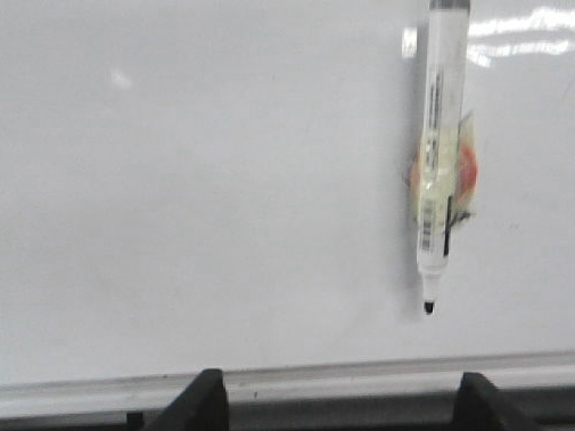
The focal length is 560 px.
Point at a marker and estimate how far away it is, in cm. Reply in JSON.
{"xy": [445, 50], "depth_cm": 23.8}
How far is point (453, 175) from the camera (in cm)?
25.2
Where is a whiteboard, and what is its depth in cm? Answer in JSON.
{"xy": [192, 162], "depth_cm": 26.2}
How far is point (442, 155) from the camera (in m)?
0.255
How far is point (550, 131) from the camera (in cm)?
25.3
